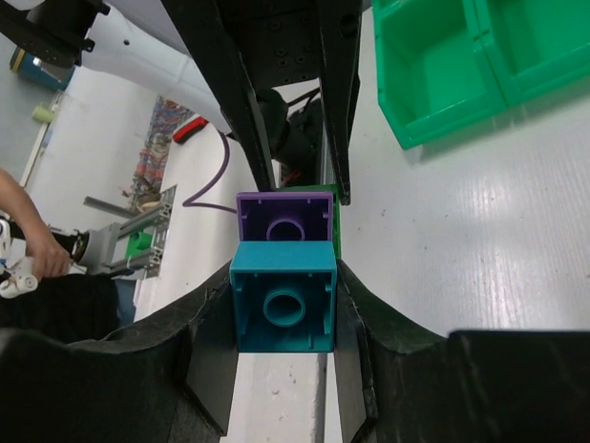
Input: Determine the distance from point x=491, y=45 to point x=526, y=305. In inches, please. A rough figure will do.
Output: From point x=491, y=45 to point x=526, y=305 it is 10 in.
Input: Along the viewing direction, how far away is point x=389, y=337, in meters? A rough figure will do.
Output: Point x=389, y=337 sits 0.07 m from the camera.
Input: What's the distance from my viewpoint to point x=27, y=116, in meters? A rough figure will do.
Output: In this image, the depth of point x=27, y=116 is roughly 2.22 m.
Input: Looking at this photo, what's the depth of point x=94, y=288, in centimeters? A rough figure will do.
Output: The range from the camera to point x=94, y=288 is 99 cm.
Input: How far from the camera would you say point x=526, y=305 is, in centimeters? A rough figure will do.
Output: Measured from the camera, point x=526, y=305 is 33 cm away.
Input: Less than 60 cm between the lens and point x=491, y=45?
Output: Yes
